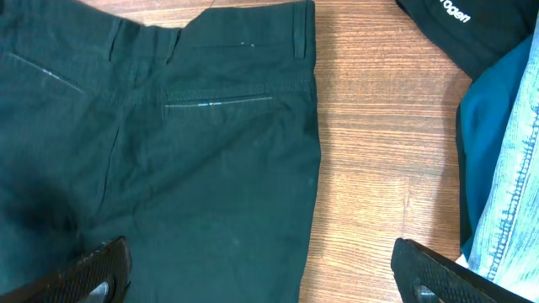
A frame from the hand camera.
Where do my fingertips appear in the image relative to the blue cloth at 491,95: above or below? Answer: below
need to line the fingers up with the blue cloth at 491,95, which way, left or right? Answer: right
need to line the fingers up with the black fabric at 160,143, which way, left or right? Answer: left
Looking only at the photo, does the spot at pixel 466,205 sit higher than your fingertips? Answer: yes
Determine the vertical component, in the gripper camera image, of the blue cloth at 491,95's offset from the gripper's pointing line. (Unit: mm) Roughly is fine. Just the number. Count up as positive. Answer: 20
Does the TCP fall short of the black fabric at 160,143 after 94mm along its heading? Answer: yes
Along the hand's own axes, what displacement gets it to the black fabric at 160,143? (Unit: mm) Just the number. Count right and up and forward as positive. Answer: [-125, -52, 219]
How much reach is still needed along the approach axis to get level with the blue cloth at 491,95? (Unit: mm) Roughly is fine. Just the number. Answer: 154
